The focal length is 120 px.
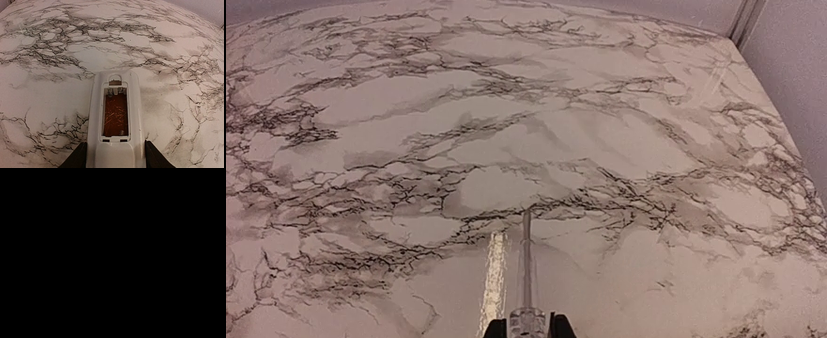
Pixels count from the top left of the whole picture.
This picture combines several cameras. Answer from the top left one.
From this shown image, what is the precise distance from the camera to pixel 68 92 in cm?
13.3

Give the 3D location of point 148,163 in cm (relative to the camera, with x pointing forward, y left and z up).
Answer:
(7.5, -2.7, -6.0)

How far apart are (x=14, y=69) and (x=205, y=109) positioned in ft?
1.010

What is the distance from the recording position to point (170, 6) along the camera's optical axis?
0.369 m

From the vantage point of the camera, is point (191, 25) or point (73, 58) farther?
point (191, 25)

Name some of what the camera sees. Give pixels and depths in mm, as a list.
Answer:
- white remote control [95,105]: 104 mm

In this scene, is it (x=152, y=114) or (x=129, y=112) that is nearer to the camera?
(x=129, y=112)

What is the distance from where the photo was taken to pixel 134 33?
21.0 cm

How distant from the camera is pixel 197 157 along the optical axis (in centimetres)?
11.0

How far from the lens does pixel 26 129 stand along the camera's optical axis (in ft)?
0.335

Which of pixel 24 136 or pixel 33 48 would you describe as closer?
pixel 24 136

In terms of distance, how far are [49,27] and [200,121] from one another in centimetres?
31.2

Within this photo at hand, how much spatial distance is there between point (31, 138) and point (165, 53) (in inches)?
9.33

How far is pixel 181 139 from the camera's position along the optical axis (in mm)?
122

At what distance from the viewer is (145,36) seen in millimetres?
210

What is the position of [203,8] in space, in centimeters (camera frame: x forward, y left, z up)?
(40.8, -48.0, 41.8)

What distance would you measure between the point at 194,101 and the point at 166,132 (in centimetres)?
7.4

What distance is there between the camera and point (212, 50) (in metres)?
0.253
